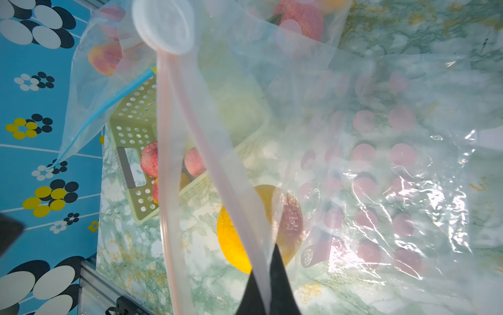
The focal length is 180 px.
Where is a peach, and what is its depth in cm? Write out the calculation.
Location: (149, 163)
Edges: (149, 144), (149, 175)
Apparent size = 175 - 144 = 31 px
Actual size ~ 5.7 cm
Distance = focal length * actual size / apparent size = 180 * 5.7 / 31 = 33.1 cm
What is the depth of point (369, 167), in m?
0.231
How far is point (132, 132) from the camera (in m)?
0.367
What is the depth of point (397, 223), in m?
0.218
